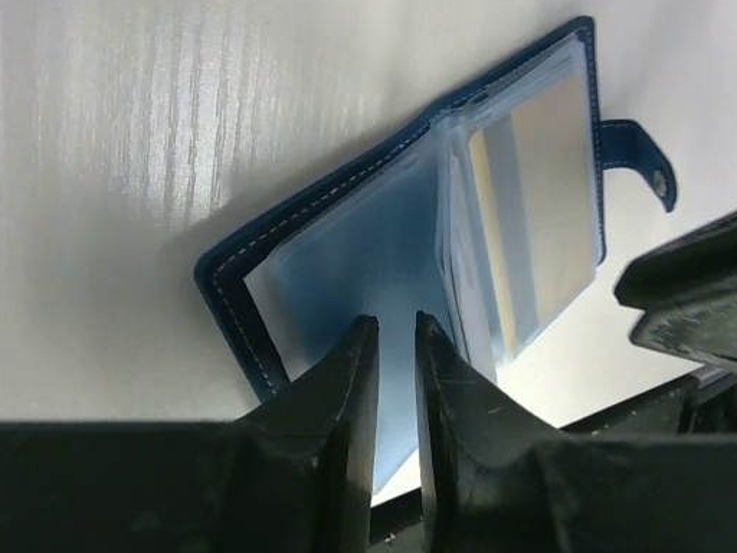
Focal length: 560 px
what is distance of point (321, 402) to the camera
I need it in inches.
Answer:
About 3.5 inches from the camera.
Compare the depth of point (228, 415) and point (136, 192). Which is farther?
Answer:
That's point (228, 415).
So how far is point (136, 192) from point (593, 232), in inches?
Answer:
Best guess: 6.7 inches.
